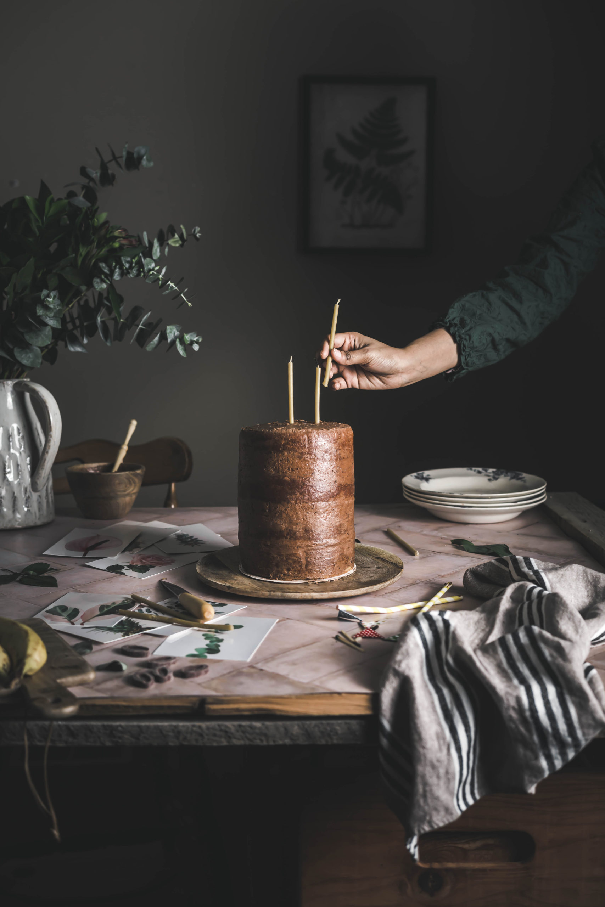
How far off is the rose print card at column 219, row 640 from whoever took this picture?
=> About 1.25 m from the camera.
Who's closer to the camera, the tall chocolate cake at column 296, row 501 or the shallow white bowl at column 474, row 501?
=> It looks like the tall chocolate cake is nearer.
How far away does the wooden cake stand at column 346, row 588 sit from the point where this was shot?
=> Depth: 1.38 m.
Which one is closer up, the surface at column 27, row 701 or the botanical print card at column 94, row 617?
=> That's the surface at column 27, row 701.
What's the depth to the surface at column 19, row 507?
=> Roughly 1.77 m.
